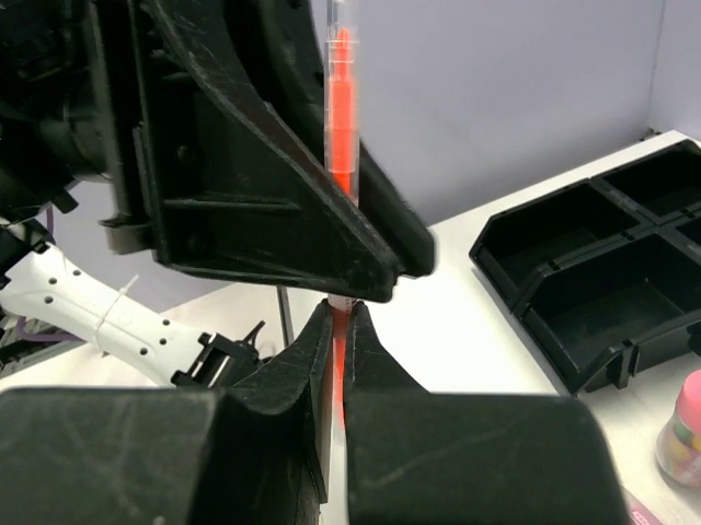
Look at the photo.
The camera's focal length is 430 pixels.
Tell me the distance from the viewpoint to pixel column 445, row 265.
63.8 cm.

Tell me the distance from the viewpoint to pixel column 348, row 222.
11.7 cm.

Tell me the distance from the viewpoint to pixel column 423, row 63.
60.0 cm.

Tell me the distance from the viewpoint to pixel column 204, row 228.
14.7 cm.

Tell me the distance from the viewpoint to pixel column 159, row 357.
41.5 cm.

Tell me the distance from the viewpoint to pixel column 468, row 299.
57.8 cm.

